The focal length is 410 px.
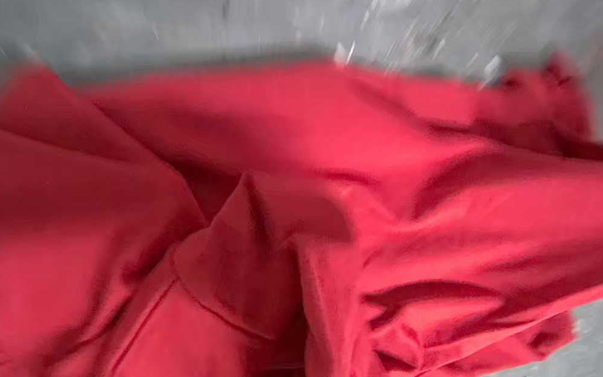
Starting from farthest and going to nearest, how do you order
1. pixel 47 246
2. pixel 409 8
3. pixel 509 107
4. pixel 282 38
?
pixel 509 107 → pixel 409 8 → pixel 282 38 → pixel 47 246

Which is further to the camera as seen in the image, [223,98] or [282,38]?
[282,38]

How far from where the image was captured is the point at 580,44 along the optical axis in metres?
0.33

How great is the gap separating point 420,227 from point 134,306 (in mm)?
153

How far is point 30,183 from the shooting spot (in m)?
0.15

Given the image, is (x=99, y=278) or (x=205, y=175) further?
(x=205, y=175)

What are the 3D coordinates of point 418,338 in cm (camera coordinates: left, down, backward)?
(-7.0, 8.4, -23.4)

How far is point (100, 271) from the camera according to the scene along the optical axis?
155 millimetres

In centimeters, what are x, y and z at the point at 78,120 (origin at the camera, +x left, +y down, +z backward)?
(8.3, -2.3, -15.9)

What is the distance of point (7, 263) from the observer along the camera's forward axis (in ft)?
0.47

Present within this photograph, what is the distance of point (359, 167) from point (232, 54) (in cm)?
8.2

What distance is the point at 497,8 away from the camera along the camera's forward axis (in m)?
0.28

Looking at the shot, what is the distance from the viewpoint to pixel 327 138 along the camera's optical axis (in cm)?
20.7

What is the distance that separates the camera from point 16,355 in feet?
0.48

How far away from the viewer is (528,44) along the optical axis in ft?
0.97

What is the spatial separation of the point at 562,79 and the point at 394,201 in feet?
0.56

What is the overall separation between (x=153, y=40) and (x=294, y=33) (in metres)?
0.07

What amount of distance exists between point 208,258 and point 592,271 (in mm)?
209

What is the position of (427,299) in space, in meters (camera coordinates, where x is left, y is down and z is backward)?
(-0.074, 0.061, -0.231)

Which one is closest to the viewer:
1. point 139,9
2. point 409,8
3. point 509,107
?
point 139,9

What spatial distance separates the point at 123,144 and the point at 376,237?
0.437 feet

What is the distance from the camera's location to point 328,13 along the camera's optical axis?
0.22 meters
